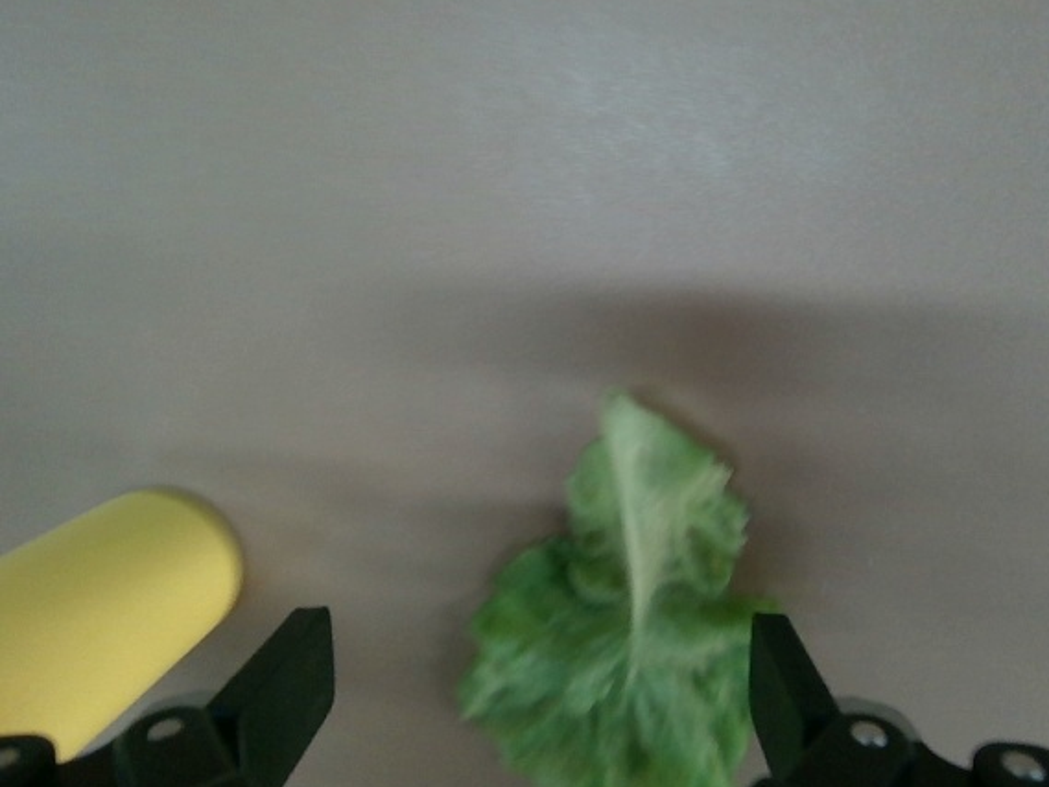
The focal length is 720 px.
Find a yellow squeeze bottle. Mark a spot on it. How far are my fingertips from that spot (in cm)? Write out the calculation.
Where the fingertips would meet: at (547, 629), depth ~ 16.4 cm
Yellow squeeze bottle: at (117, 592), depth ~ 22.7 cm
Ahead = object depth - fingertip depth = 22.7 - 16.4 = 6.3 cm
Right of the fingertips ~ -14.2 cm
Down from the fingertips ~ 1.2 cm
Distance = sqrt(ahead**2 + right**2 + down**2) = sqrt(6.3**2 + (-14.2)**2 + 1.2**2) = 15.6 cm
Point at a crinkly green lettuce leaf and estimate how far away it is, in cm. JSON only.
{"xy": [603, 681], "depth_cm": 24.9}
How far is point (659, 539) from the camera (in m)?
0.23
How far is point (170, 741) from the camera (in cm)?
10.2
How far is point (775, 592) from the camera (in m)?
0.25
